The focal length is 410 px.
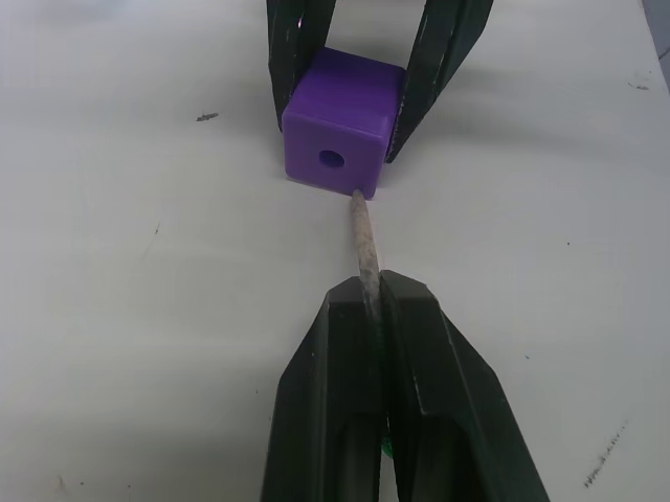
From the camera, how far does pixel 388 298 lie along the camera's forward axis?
0.271ft

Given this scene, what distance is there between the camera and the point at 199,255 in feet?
0.383

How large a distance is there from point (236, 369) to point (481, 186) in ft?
0.290

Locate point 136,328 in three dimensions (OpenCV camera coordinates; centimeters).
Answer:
(-5.2, 2.1, 10.8)

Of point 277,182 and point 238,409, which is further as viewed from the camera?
point 277,182

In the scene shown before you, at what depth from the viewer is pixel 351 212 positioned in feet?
0.402

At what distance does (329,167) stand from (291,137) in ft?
0.045

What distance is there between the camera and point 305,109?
0.106 m

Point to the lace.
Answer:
[362,238]

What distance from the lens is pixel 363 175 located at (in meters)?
0.116

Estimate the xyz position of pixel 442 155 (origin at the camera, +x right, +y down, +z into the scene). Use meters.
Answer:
(0.034, -0.030, 0.131)

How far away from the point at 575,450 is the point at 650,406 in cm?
2.3

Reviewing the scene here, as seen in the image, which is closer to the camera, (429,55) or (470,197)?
(429,55)

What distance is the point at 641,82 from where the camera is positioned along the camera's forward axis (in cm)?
14.9

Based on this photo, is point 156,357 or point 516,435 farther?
point 156,357

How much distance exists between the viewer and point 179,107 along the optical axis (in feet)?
0.468

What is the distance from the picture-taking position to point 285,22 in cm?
10.4

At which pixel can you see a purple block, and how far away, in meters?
[341,132], 0.105 meters

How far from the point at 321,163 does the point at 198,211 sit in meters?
0.040
